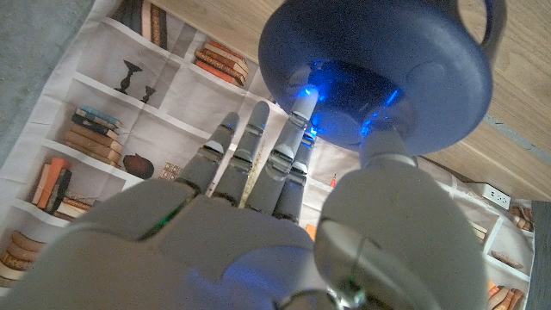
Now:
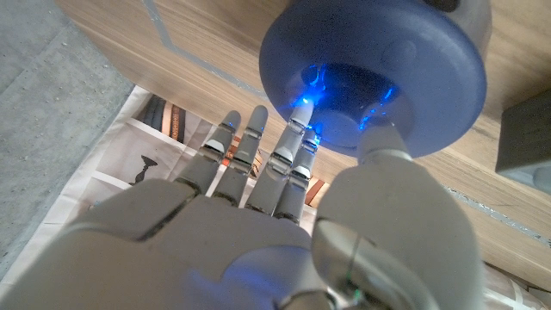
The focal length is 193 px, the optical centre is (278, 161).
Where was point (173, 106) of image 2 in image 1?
[152, 8]
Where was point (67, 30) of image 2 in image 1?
out of view
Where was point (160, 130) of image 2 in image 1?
[140, 32]
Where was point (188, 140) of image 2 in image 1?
[172, 46]
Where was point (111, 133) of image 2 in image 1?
[86, 33]
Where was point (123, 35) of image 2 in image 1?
out of view
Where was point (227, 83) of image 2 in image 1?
out of view
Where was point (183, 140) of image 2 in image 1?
[167, 46]
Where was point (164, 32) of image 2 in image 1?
out of view
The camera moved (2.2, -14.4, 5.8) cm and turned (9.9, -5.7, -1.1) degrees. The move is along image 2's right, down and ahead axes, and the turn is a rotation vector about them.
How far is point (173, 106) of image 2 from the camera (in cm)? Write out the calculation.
Match in image 1: (152, 8)
Lens distortion: small, but non-square pixels can throw off triangulation
Estimated depth ≈ 54.1 cm
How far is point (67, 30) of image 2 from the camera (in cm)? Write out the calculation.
Match in image 1: out of view, so can't triangulate
Estimated depth ≈ 36.1 cm
